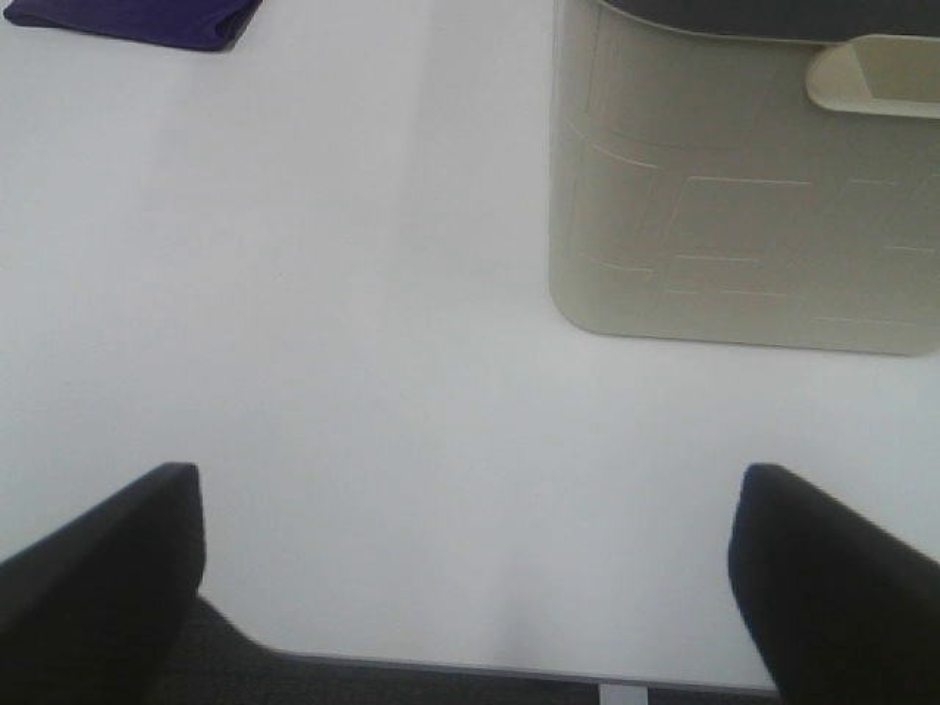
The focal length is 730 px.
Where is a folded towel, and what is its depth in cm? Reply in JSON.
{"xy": [134, 22], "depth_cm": 52.8}
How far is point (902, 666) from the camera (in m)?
0.081
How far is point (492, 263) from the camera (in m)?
0.419
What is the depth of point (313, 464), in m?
0.351
